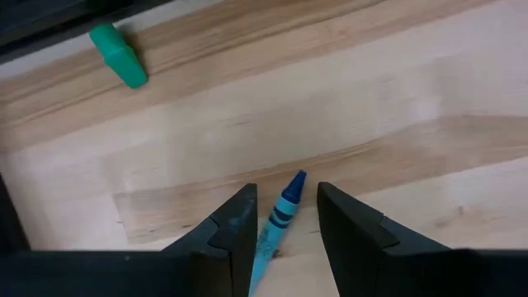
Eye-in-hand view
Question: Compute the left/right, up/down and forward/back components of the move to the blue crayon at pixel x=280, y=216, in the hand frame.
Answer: 0.2in to the left, 0.1in down, 0.3in back

